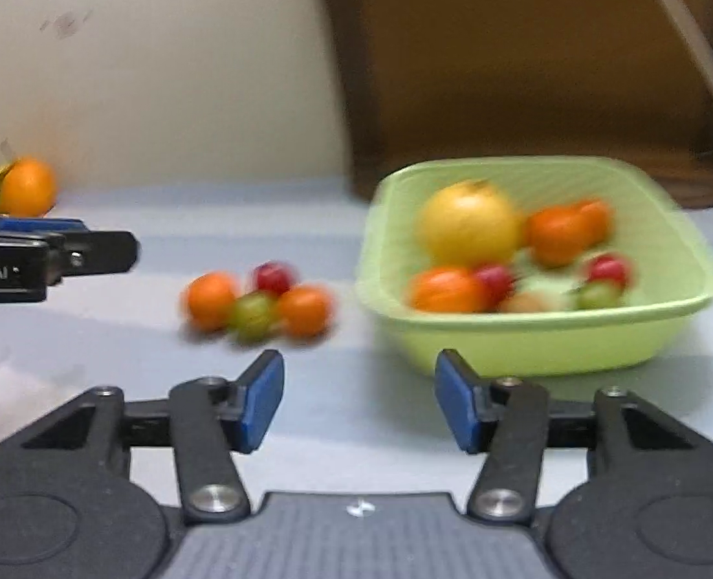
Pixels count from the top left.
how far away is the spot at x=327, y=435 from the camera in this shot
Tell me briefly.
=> The depth of the spot at x=327, y=435 is 20.5 centimetres.
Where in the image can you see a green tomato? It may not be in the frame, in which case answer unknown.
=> x=251, y=312
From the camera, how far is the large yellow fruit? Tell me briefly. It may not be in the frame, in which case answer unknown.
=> Along the camera's viewing axis, the large yellow fruit is 25.1 centimetres out.
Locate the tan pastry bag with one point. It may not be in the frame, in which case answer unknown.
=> unknown
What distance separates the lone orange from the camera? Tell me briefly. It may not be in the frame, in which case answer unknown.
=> The distance from the camera to the lone orange is 45.2 centimetres.
